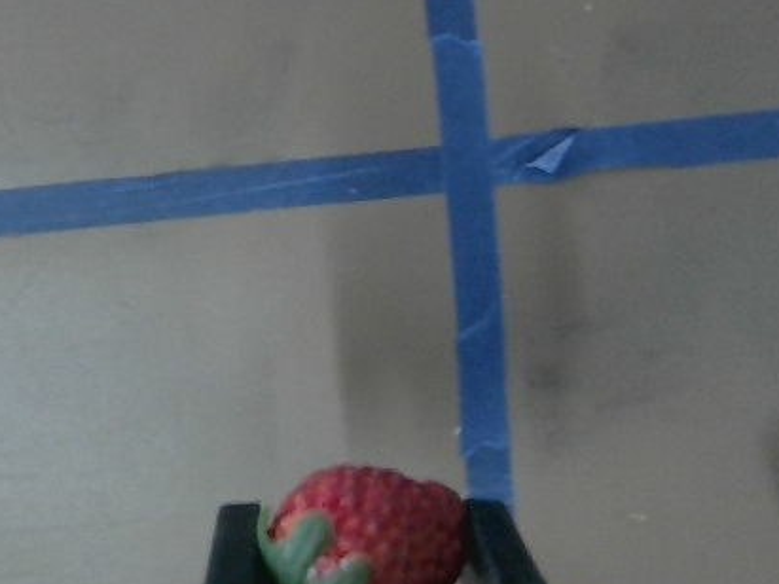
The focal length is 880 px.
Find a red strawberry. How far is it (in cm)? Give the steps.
Pixel: (364, 541)
Opposite edges: (273, 577), (457, 577)
Size in pixels = 457 − 273 = 184 px
Real size ≈ 2.8 cm
Distance from the camera = focal length × real size ÷ size in pixels = 880 × 2.8 ÷ 184 = 13.4 cm
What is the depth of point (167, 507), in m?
0.20
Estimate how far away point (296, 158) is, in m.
0.18
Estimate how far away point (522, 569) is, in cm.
13.1
